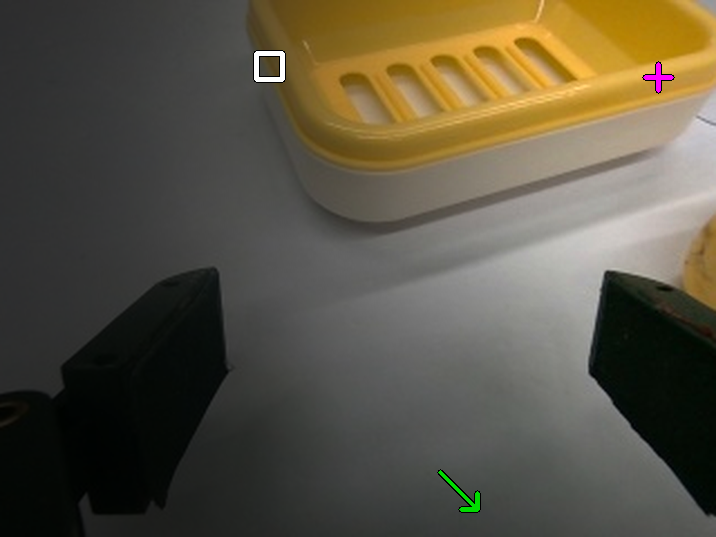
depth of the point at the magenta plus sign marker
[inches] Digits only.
5.0
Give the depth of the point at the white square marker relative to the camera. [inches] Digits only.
5.3
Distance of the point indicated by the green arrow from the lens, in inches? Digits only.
4.0
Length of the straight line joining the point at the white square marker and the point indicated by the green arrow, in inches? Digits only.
4.8
